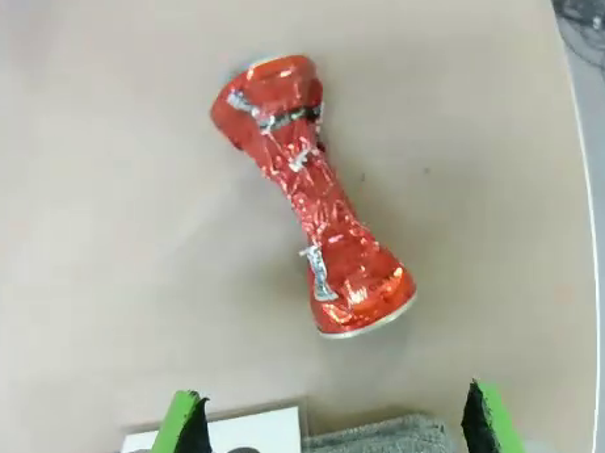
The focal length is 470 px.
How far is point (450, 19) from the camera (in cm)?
22.1
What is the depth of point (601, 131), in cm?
108.5
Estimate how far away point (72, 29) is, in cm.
21.4
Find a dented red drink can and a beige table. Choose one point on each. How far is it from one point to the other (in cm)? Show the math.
Dented red drink can: pixel (312, 198), depth ~ 19.7 cm
Beige table: pixel (62, 238), depth ~ 24.2 cm
Gap in the image plane ~ 14.4 cm
Depth gap = 24.2 - 19.7 = 4.5 cm
Total distance = sqrt(gap in the image plane**2 + depth gap**2) = sqrt(14.4**2 + 4.5**2) = 15.1 cm
